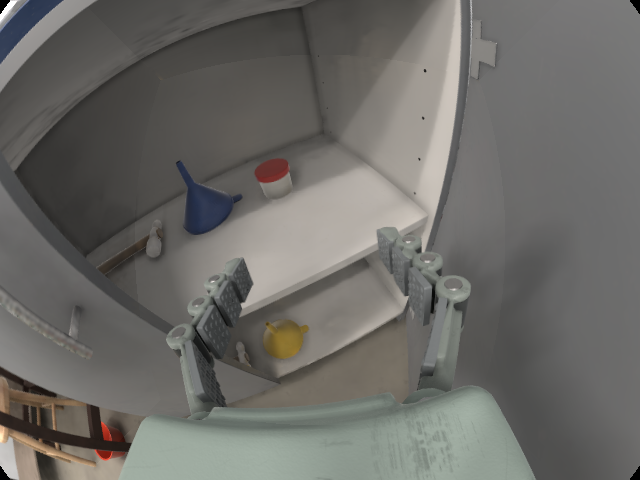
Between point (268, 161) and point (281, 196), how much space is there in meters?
0.071

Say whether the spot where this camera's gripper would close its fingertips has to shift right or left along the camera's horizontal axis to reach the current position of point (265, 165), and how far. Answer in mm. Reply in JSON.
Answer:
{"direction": "left", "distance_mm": 93}

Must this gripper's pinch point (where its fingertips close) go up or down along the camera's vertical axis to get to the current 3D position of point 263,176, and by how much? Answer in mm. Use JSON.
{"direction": "up", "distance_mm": 123}

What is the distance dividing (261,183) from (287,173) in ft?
0.161

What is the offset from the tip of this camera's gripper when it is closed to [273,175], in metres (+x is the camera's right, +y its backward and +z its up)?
(-0.072, -0.227, 0.123)

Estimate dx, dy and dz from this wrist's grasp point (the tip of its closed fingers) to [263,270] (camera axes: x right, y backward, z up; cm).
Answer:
(-7.4, -17.3, -2.6)

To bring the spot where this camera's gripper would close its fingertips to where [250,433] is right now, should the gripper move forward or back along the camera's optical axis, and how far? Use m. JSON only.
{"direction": "back", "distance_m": 0.115}

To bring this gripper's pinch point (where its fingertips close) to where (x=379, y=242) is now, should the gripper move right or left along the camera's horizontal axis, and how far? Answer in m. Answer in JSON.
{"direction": "right", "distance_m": 0.044}

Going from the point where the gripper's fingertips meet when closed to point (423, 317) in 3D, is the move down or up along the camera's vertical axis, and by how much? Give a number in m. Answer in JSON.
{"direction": "down", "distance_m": 0.017}

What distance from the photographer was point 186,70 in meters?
0.328

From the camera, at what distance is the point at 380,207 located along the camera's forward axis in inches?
14.40

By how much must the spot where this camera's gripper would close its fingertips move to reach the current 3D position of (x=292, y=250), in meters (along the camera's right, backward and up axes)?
(-0.034, -0.188, 0.001)

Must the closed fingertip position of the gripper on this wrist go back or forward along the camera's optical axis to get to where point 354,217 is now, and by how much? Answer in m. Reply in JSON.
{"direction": "forward", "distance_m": 0.211}

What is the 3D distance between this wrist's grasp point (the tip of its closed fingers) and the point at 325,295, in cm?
53.9

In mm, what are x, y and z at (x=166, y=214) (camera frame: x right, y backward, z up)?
(-353, -462, 59)

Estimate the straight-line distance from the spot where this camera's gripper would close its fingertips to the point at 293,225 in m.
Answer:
0.227

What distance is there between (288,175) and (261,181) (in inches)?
1.96

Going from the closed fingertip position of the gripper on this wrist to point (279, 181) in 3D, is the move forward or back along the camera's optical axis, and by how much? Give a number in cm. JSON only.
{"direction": "forward", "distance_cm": 24.2}

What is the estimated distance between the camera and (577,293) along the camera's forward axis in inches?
2.69

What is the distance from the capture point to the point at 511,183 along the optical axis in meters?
0.135
